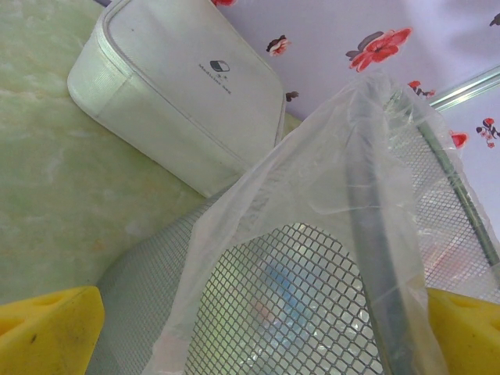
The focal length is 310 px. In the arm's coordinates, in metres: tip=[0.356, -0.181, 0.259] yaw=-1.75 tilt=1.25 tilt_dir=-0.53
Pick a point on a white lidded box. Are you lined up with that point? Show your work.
White lidded box: at (176, 87)
Spot straight below the gripper: (180, 302)
Gap right in the picture ≈ 0.024 m
Gap up in the picture ≈ 0.240 m
Picture right, in the arm's axes = (cos(yaw), sin(yaw)) = (cos(-1.75), sin(-1.75)) = (-0.178, -0.984)
Picture up, in the arm's axes = (-sin(yaw), cos(yaw)) = (0.984, -0.178)
Move = gap right × picture right + gap up × picture up = 0.024 × (-0.178, -0.984) + 0.240 × (0.984, -0.178) = (0.232, -0.066) m
New position = tip + move = (0.356, -0.181) + (0.232, -0.066) = (0.588, -0.247) m
Length of the move = √(0.232² + (-0.066)²) = 0.241 m
Lined up (within 0.02 m)? 0.241 ≥ 0.02, so no
